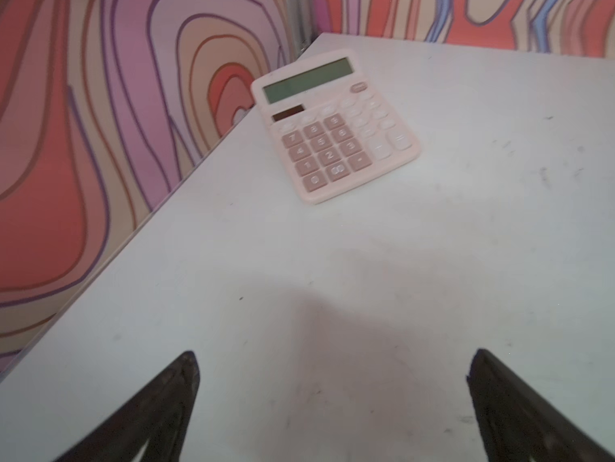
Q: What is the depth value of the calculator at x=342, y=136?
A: Around 25.1 centimetres.
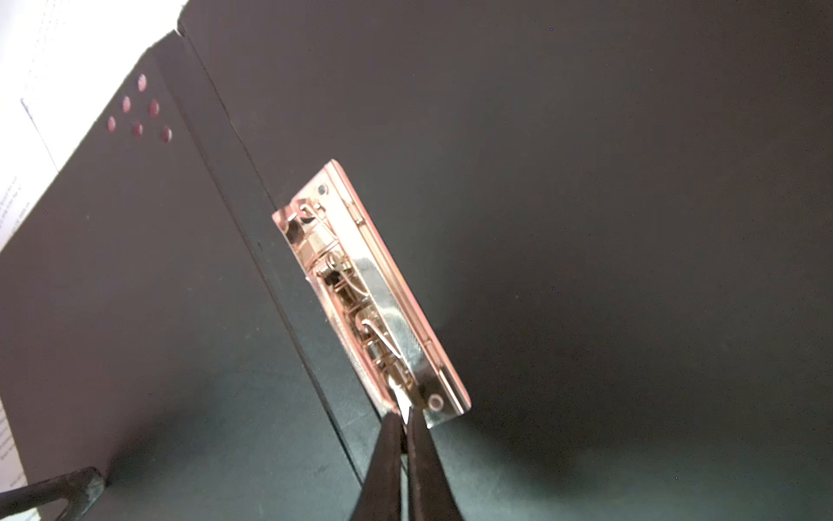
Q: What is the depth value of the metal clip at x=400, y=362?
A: Around 11.2 centimetres.
